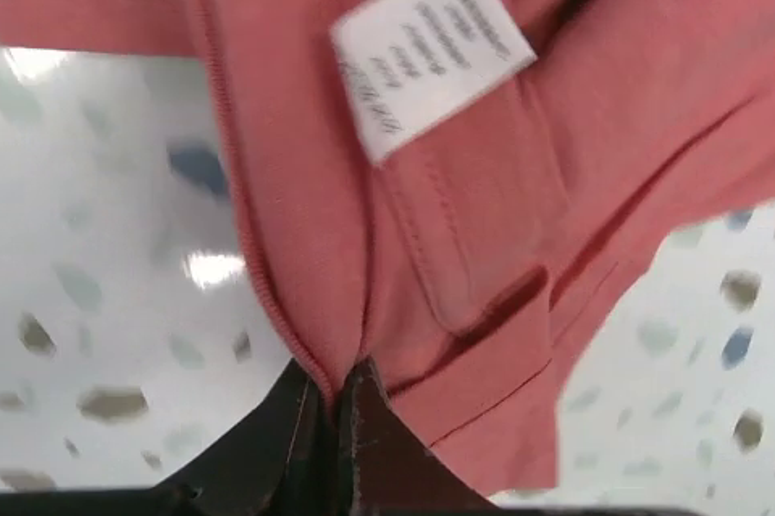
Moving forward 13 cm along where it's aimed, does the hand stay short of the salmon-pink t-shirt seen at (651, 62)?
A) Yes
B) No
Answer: B
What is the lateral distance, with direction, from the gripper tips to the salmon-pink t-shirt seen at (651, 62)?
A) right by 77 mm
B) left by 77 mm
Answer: A
